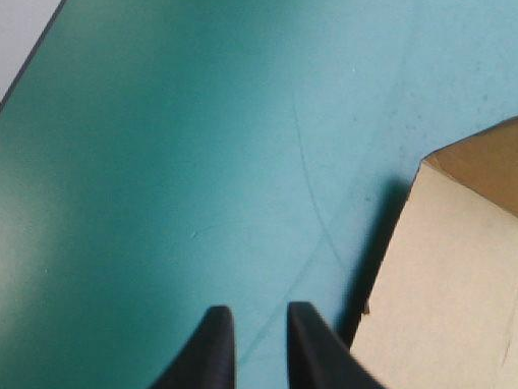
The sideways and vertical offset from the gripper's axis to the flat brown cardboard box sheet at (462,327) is 0.126 metres right and 0.104 metres down.
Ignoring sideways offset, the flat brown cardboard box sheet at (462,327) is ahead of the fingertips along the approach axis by 0.160 metres.
